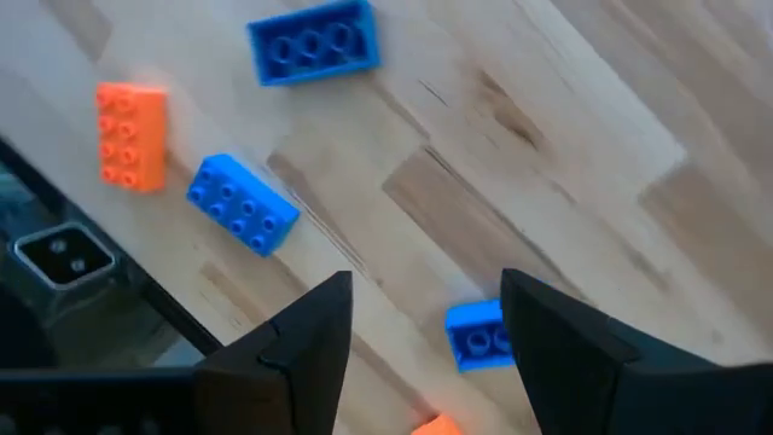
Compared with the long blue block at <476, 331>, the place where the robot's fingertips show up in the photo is higher.
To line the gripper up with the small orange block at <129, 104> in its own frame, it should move 170 millimetres left and 38 millimetres up.
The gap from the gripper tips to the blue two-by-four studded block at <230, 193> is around 174 millimetres.
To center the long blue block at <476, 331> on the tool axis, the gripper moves 38 millimetres right and 88 millimetres down.
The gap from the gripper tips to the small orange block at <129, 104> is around 228 millimetres.
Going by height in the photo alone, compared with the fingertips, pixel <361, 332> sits lower.
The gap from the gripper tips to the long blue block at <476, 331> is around 137 millimetres.
